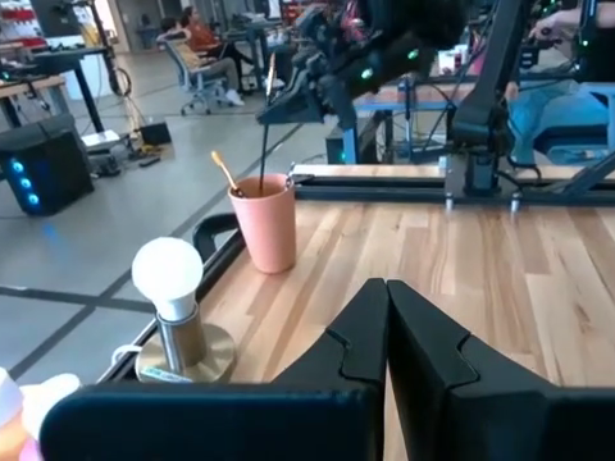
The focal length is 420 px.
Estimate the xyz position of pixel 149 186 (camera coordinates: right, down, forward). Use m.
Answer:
(-1.235, -0.348, 3.410)

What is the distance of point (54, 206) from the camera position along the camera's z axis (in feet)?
10.328

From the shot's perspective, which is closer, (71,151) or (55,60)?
(71,151)

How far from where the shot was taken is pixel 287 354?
451mm

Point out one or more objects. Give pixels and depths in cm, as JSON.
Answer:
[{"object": "cup", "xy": [263, 220], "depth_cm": 53.8}]

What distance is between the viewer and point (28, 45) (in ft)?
12.157

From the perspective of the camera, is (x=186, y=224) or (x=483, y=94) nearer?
(x=483, y=94)

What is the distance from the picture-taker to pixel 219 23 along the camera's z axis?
525.3 centimetres

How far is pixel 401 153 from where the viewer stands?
2.684 meters

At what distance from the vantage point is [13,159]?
9.691ft

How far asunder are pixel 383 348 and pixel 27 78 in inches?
158.65

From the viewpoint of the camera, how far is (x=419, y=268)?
55.4 cm

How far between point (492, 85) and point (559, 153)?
143.2 centimetres

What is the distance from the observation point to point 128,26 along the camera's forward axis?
5.128 metres

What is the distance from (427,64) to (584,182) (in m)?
0.355

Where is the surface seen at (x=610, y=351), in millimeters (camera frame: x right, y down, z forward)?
(304, 122, 384)

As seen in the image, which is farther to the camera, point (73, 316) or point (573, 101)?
point (73, 316)

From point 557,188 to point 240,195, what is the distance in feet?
1.693
